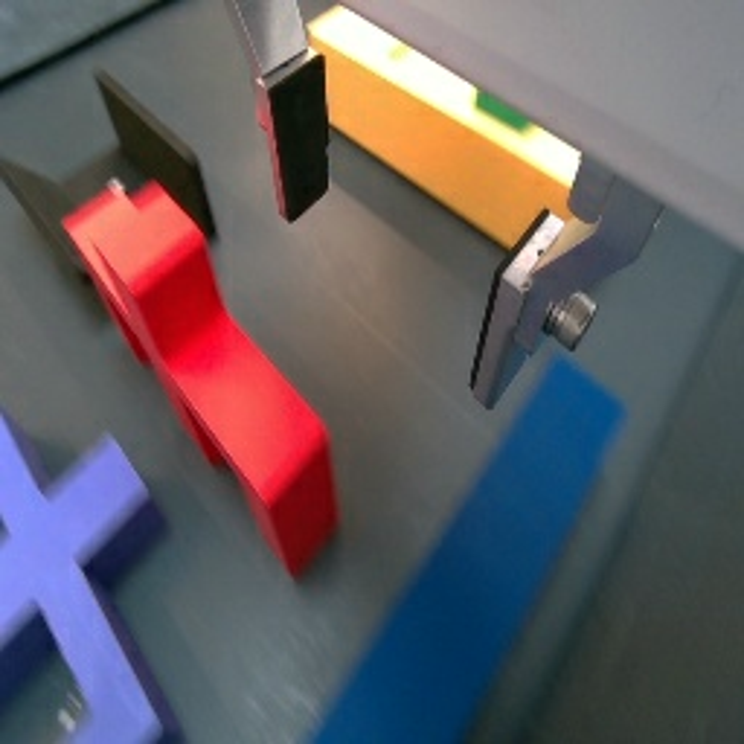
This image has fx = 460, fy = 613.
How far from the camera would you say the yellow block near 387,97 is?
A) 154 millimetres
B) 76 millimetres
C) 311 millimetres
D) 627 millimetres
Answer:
C)
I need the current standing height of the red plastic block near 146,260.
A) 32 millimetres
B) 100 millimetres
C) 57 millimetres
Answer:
B)
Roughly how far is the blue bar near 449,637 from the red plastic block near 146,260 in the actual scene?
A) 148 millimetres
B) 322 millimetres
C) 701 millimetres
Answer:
A)
